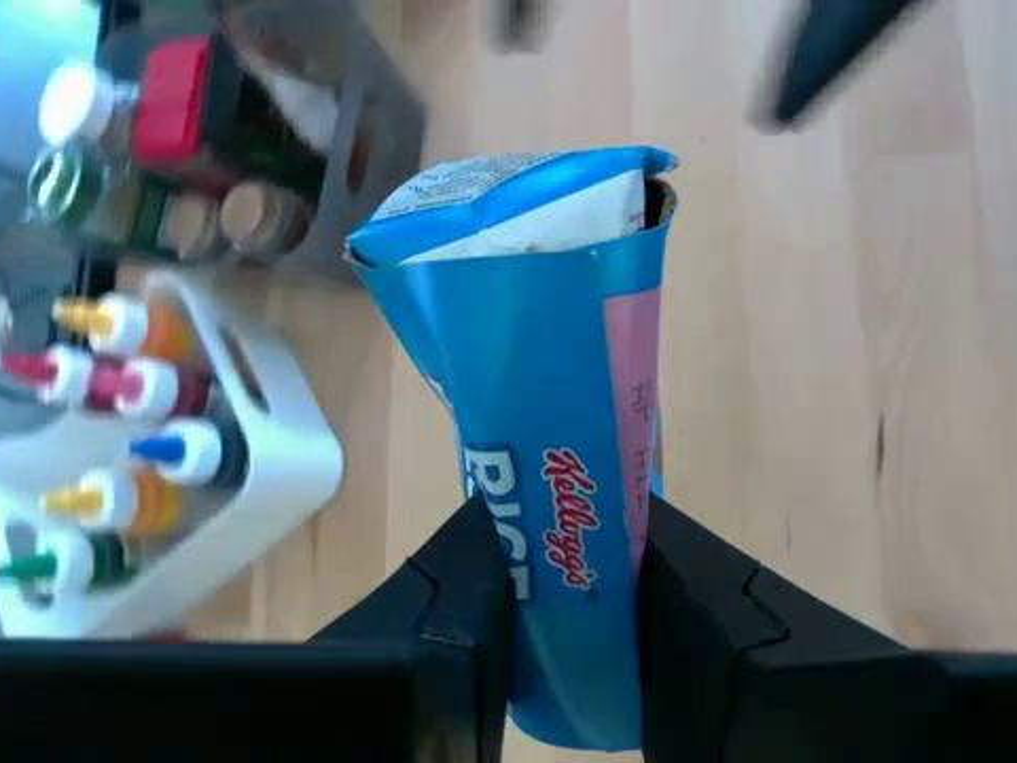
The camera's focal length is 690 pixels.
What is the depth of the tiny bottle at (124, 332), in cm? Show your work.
True size ≈ 3.0 cm
Edge pixels: (122, 355), (129, 296)
Apparent size = √((129 − 122)² + (355 − 296)²) = 59 px
Depth = focal length × true size ÷ apparent size = 690 × 3.0 ÷ 59 = 35.1 cm
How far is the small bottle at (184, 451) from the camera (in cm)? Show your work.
True size ≈ 5.0 cm
Edge pixels: (130, 448), (246, 455)
Apparent size = √((246 − 130)² + (455 − 448)²) = 116 px
Depth = focal length × true size ÷ apparent size = 690 × 5.0 ÷ 116 = 29.7 cm
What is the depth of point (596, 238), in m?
0.07
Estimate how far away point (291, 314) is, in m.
0.42
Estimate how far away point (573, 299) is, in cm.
7.0
